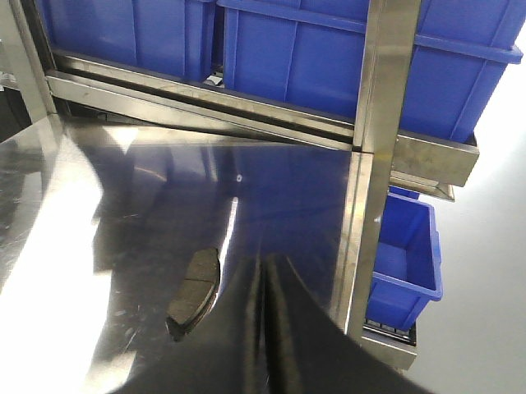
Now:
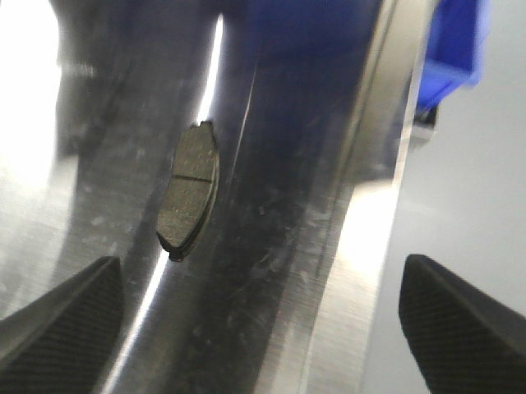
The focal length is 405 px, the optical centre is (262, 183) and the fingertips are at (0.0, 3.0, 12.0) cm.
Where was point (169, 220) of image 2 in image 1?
[178, 306]
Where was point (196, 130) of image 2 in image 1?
[205, 251]
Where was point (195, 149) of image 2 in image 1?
[203, 262]
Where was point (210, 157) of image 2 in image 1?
[214, 267]
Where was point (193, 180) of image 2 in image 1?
[200, 281]
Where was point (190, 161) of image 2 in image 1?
[198, 269]
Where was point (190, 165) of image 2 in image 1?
[198, 272]
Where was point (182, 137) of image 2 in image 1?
[195, 255]
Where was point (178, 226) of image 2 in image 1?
[185, 310]
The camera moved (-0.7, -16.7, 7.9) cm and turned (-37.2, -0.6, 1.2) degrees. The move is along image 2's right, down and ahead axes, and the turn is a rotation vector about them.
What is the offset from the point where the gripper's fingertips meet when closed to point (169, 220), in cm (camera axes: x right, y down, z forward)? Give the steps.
Match in image 1: (178, 306)
Lens distortion: small
With the camera's turn undone = (178, 306) rotated by (37.2, 0.6, -1.2) degrees = (181, 35)
Disparity in y = 35 − 220 = -185 px
Pixels from centre = 35 − 183 = -148 px
Depth = (focal length × move down − pixels from centre × move ahead) / disparity = (405 × (-16.7) − (-148) × 7.9) / (-185) = (-6763.5 − (-1169.2)) / (-185) = -5594.3 / (-185) = 30.2 cm
Right of the camera = (x − centre x) × depth / focal length = (169 − 262) × 30.2 / 405 = -6.9 cm
Down from the camera = (y − centre y) × depth / focal length = (220 − 183) × 30.2 / 405 = 2.8 cm
From the fingertips = (right, down, depth) − fingertips = (-6.9, 2.8, 30.2) − (0.0, 3.0, 12.0) = (-6.9, -0.2, 18.2) cm
Would the fingertips close on that exact spot? no
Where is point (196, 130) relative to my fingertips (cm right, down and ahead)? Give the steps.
Match in image 1: (205, 251)
Lens distortion: small
With the camera's turn undone = (205, 251) rotated by (37.2, 0.6, -1.2) degrees = (202, -28)
Disparity in y = -28 − 130 = -158 px
Pixels from centre = -28 − 183 = -211 px
Depth = (focal length × move down − pixels from centre × move ahead) / disparity = (405 × (-16.7) − (-211) × 7.9) / (-158) = (-6763.5 − (-1666.9)) / (-158) = -5096.6 / (-158) = 32.3 cm
Right of the camera = (x − centre x) × depth / focal length = (196 − 262) × 32.3 / 405 = -5.3 cm
Down from the camera = (y − centre y) × depth / focal length = (130 − 183) × 32.3 / 405 = -4.2 cm
From the fingertips = (right, down, depth) − fingertips = (-5.3, -4.2, 32.3) − (0.0, 3.0, 12.0) = (-5.3, -7.2, 20.3) cm
Would the fingertips close on that exact spot? no
